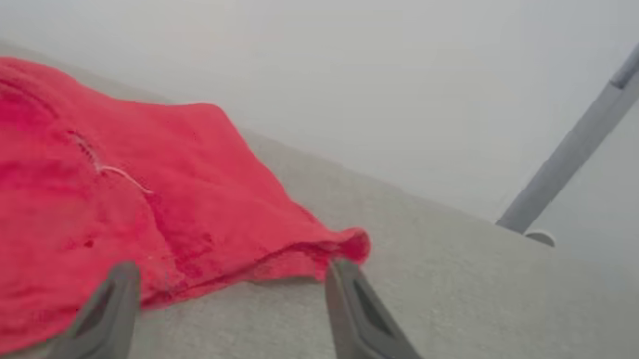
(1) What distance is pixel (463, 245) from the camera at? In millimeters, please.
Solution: around 314 millimeters
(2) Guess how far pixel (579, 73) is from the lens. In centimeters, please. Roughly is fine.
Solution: around 47 centimeters
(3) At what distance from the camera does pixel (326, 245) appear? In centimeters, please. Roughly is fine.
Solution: around 22 centimeters
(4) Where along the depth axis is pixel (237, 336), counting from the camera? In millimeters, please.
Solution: around 190 millimeters
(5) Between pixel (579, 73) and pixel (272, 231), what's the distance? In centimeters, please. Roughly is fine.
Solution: around 39 centimeters
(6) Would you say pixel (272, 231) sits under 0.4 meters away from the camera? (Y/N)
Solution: Y
